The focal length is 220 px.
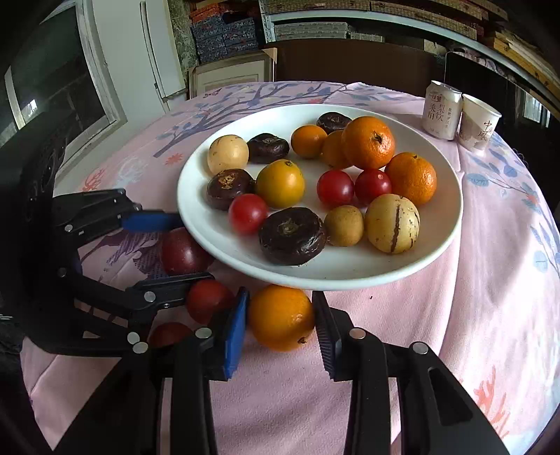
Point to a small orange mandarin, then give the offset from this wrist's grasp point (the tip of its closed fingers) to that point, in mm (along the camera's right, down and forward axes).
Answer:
[280,316], offset (-1, 1, -29)

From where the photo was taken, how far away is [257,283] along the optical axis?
14.2 centimetres

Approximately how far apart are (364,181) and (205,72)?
57.93 inches

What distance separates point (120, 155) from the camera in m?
0.341

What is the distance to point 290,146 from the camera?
233mm

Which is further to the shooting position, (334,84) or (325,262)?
(334,84)

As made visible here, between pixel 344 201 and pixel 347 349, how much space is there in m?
0.107

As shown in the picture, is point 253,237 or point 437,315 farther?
point 253,237

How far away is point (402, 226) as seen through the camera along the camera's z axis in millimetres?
115

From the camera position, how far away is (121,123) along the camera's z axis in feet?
2.947

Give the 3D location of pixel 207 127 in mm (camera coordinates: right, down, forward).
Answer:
(-131, -197, 330)

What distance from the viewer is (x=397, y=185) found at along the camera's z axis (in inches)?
5.75

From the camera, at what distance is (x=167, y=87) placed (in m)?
1.035

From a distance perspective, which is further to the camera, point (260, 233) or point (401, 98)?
point (401, 98)

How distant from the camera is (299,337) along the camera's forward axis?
0.325 ft

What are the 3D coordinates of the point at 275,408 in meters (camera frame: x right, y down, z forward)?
(-0.003, 0.094, 0.092)

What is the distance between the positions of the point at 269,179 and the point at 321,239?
0.060 meters

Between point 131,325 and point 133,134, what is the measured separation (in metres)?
1.425

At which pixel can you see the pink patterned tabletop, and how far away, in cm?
(420,332), 10.4 cm
